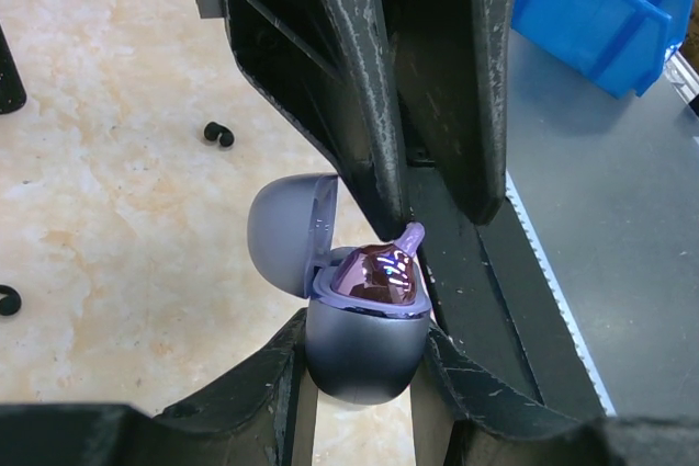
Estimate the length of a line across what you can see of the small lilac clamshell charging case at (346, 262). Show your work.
Physical span ≈ 5.1 cm
Edges: (301, 176), (408, 382)
Span in pixels = √((408 − 301)² + (382 − 176)²) = 232 px
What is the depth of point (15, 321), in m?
0.300
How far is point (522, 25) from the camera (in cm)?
66.7
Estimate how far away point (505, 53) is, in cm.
10.7
